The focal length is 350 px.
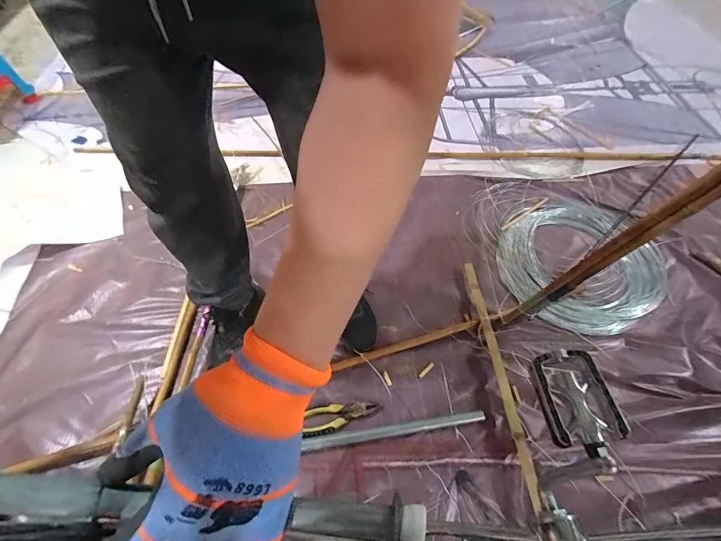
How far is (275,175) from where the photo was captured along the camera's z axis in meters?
1.28

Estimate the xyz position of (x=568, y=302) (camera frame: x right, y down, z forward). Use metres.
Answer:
(0.607, 0.095, 1.033)

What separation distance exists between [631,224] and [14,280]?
1.91 meters

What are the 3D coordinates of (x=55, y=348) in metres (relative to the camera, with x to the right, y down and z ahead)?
(-0.743, 0.190, 0.864)

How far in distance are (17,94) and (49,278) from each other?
3.496 feet

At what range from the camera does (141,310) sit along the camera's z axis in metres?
0.94

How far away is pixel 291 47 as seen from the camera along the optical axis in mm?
411

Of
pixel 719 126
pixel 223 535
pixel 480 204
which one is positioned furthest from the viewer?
pixel 719 126

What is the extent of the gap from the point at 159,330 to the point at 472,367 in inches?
31.43

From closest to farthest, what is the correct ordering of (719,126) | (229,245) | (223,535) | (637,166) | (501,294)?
(223,535) < (229,245) < (501,294) < (637,166) < (719,126)

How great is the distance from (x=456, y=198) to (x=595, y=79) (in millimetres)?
1183

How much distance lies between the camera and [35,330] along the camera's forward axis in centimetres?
88.4

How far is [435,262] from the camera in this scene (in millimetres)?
1088

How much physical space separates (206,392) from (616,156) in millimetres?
1810

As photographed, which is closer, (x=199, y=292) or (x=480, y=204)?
(x=199, y=292)

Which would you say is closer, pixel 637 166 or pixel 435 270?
pixel 435 270

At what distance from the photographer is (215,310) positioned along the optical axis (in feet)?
2.69

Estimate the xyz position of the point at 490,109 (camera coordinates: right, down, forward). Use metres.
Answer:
(0.569, -0.705, 1.552)

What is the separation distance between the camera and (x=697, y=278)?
1.16m

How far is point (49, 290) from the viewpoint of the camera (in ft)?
3.10

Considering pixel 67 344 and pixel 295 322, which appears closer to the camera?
pixel 295 322

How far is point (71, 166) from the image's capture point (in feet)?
4.24

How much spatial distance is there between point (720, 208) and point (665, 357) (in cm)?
83.5
